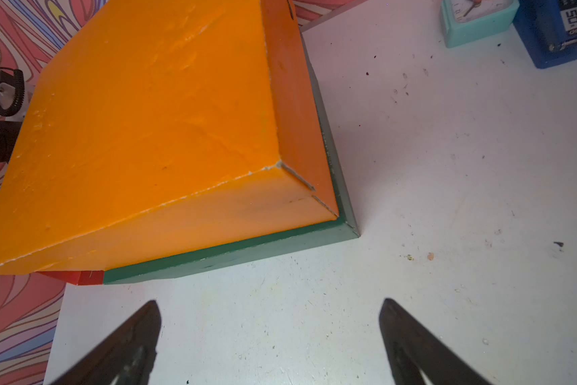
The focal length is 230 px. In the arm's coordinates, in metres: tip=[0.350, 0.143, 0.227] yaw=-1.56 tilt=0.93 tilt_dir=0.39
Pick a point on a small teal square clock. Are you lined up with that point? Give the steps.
Small teal square clock: at (478, 8)
Going straight down, the gripper lands at: (353, 292)
Gap right in the picture: about 0.187 m
Gap up in the picture: about 0.295 m
Picture right, in the arm's axes = (cos(yaw), sin(yaw)) = (cos(-1.56), sin(-1.56)) = (0.011, -1.000)
Picture up, in the arm's axes = (-sin(yaw), cos(yaw)) = (1.000, 0.011)
Move = gap right * picture right + gap up * picture up = 0.187 * (0.011, -1.000) + 0.295 * (1.000, 0.011) = (0.297, -0.184) m
Target = tip + move = (0.350, 0.143) + (0.297, -0.184) = (0.647, -0.041) m
Length of the move = sqrt(0.297^2 + (-0.184)^2) = 0.349 m
Lined up (within 0.02 m)? 0.349 >= 0.02, so no
